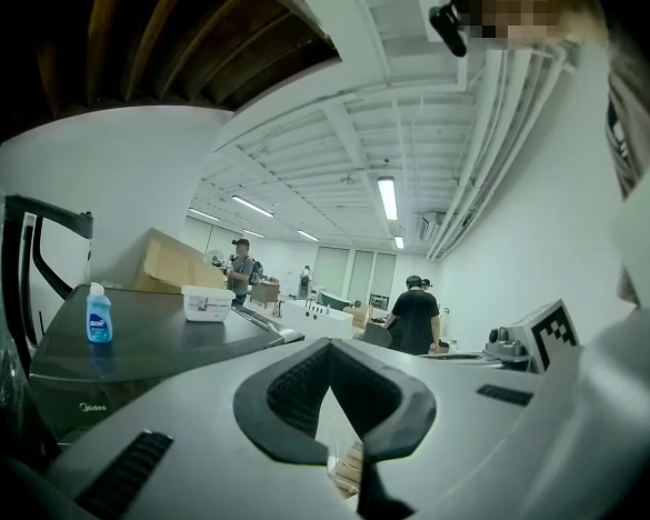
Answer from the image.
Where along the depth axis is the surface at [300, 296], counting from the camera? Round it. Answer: It's 488 cm away.
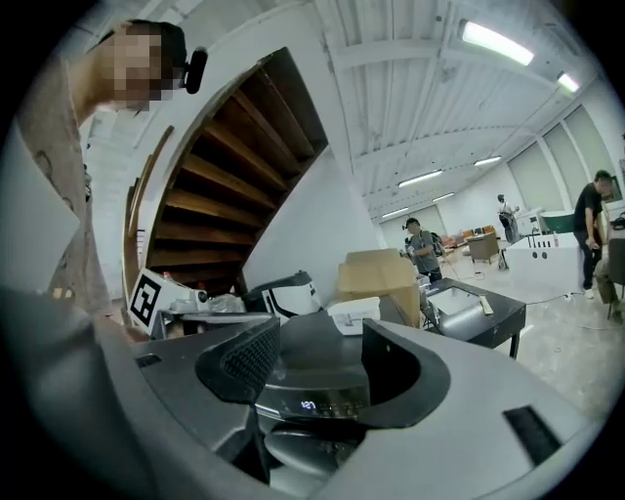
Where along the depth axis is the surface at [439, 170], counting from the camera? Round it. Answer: It's 266 cm away.
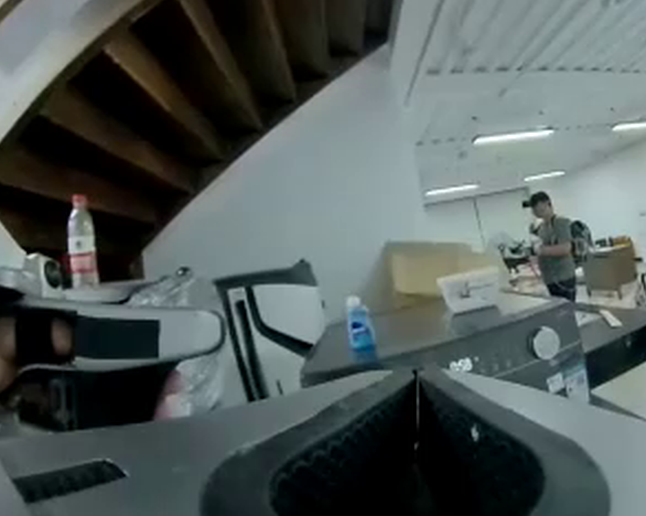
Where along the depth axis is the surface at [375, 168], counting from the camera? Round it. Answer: It's 210 cm away.
